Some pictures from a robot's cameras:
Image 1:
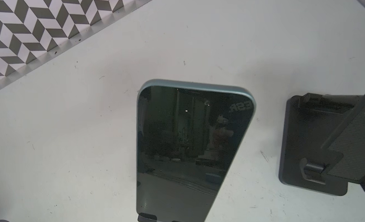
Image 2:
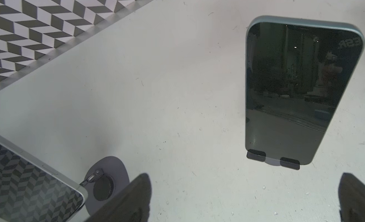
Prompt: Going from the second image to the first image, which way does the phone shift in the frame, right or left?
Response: Left.

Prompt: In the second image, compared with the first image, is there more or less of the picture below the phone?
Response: More.

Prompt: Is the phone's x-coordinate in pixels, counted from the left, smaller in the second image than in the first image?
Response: No.

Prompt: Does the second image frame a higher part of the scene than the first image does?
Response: No.

